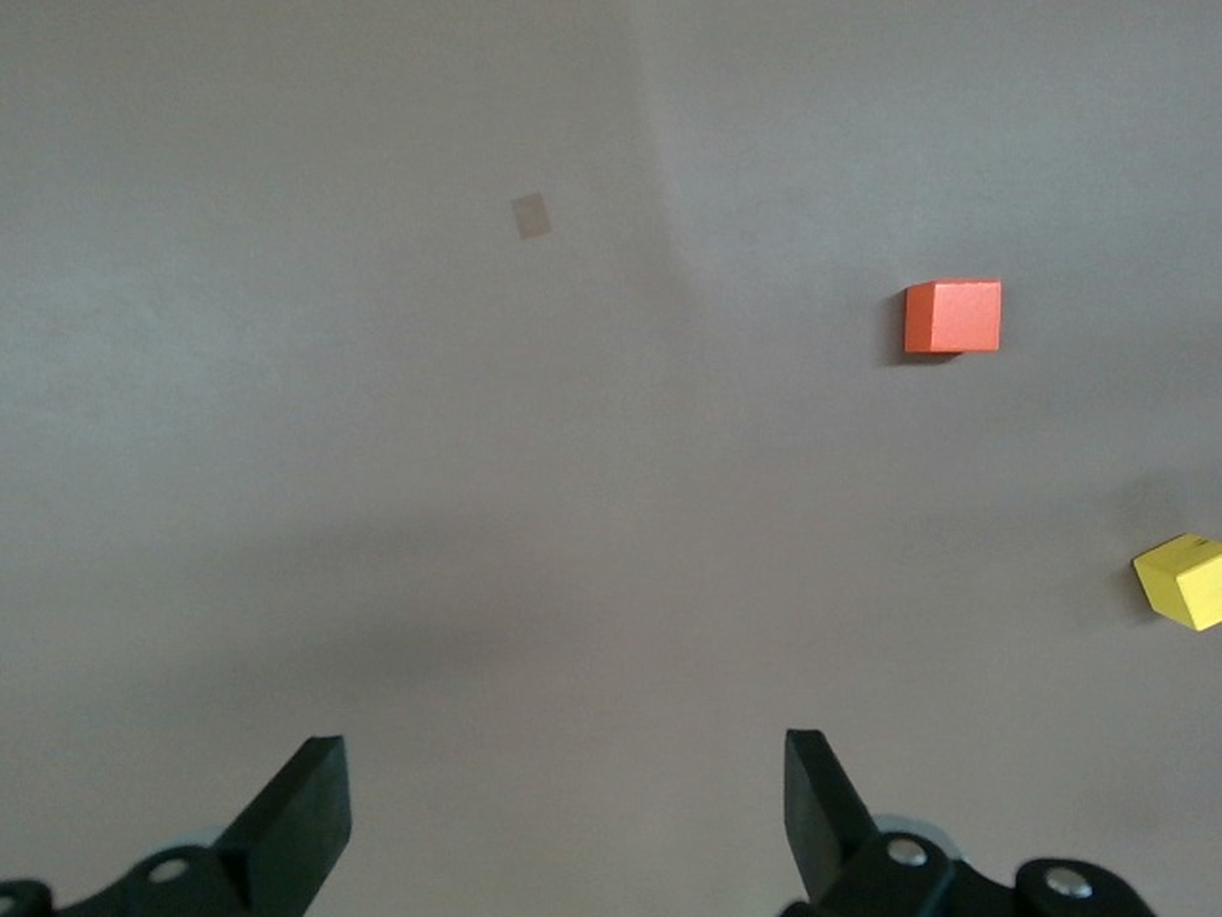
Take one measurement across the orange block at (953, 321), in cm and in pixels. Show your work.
Real size ≈ 5.0 cm
Opposite edges: (953, 279), (953, 352)
Apparent size = 352 − 279 = 73 px
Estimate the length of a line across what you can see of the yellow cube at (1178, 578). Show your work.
Real size ≈ 6.4 cm
Opposite edges: (1178, 537), (1178, 619)
Apparent size = 619 − 537 = 82 px
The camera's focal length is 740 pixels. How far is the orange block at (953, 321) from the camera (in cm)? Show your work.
Depth = focal length × real size ÷ apparent size = 740 × 5.0 ÷ 73 = 50.7 cm
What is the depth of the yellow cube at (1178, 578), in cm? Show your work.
Depth = focal length × real size ÷ apparent size = 740 × 6.4 ÷ 82 = 57.8 cm
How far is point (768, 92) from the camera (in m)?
0.526
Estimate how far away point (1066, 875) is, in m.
0.096
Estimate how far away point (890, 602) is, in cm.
59.1
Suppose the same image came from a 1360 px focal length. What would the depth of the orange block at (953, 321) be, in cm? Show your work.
Depth = focal length × real size ÷ apparent size = 1360 × 5.0 ÷ 73 = 93.2 cm
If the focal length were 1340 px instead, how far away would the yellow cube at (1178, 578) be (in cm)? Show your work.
Depth = focal length × real size ÷ apparent size = 1340 × 6.4 ÷ 82 = 104.6 cm
